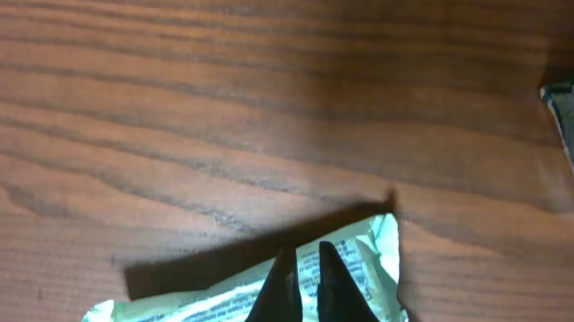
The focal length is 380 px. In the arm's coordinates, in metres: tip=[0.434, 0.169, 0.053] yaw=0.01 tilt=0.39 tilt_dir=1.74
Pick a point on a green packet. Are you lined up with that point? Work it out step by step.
Green packet: at (189, 321)
Going straight down, the gripper lands at: (307, 219)
Gap right in the image ≈ -0.041 m
Gap up in the image ≈ -0.032 m
Image right, in the arm's axes = (cos(yaw), sin(yaw)) = (cos(0.01), sin(0.01)) = (1.000, 0.010)
Image up, in the arm's axes = (-sin(yaw), cos(yaw)) = (-0.010, 1.000)
Move = gap right × image right + gap up × image up = -0.041 × (1.000, 0.010) + (-0.032) × (-0.010, 1.000) = (-0.041, -0.032) m
New position = tip + move = (0.434, 0.169) + (-0.041, -0.032) = (0.393, 0.137) m
Length of the move = √((-0.041)² + (-0.032)²) = 0.052 m
Lined up (within 0.02 m)? 0.052 ≥ 0.02, so no
